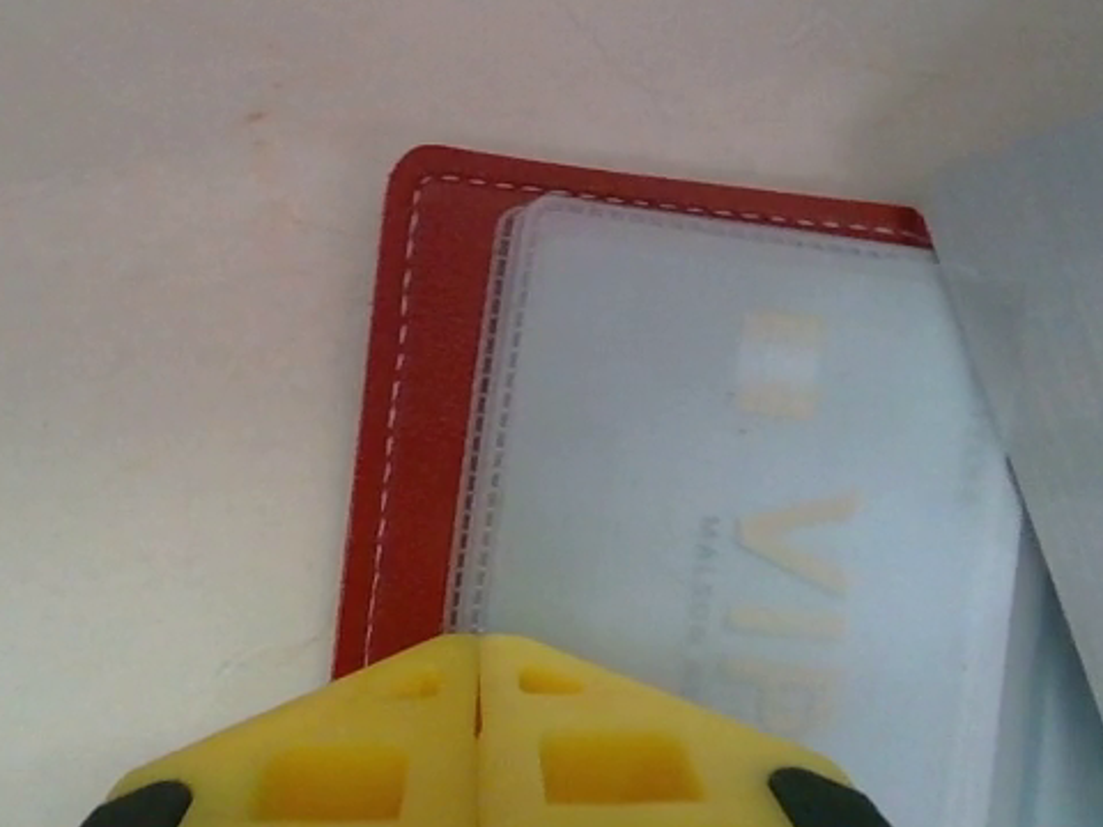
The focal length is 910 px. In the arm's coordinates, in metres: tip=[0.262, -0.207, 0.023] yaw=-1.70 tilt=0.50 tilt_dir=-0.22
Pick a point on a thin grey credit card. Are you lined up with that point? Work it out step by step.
Thin grey credit card: at (1097, 462)
Spot straight below the gripper: (476, 659)
Gap right in the picture ≈ 0.060 m
Gap up in the picture ≈ 0.022 m
Picture right, in the arm's axes = (cos(yaw), sin(yaw)) = (cos(-1.70), sin(-1.70)) = (-0.129, -0.992)
Picture up, in the arm's axes = (-sin(yaw), cos(yaw)) = (0.992, -0.129)
Move = gap right · picture right + gap up · picture up = 0.060 · (-0.129, -0.992) + 0.022 · (0.992, -0.129) = (0.014, -0.062) m
New position = tip + move = (0.262, -0.207) + (0.014, -0.062) = (0.276, -0.269) m
Distance to move = √(0.014² + (-0.062)²) = 0.064 m
Lined up (within 0.02 m)? 0.064 ≥ 0.02, so no
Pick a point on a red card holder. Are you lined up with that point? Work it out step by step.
Red card holder: at (421, 393)
Spot straight below the gripper: (476, 659)
Gap right in the picture ≈ -0.006 m
Gap up in the picture ≈ 0.030 m
Picture right, in the arm's axes = (cos(yaw), sin(yaw)) = (cos(-1.70), sin(-1.70)) = (-0.129, -0.992)
Picture up, in the arm's axes = (-sin(yaw), cos(yaw)) = (0.992, -0.129)
Move = gap right · picture right + gap up · picture up = -0.006 · (-0.129, -0.992) + 0.030 · (0.992, -0.129) = (0.031, 0.002) m
New position = tip + move = (0.262, -0.207) + (0.031, 0.002) = (0.293, -0.205) m
Distance to move = √(0.031² + 0.002²) = 0.031 m
Lined up (within 0.02 m)? 0.031 ≥ 0.02, so no
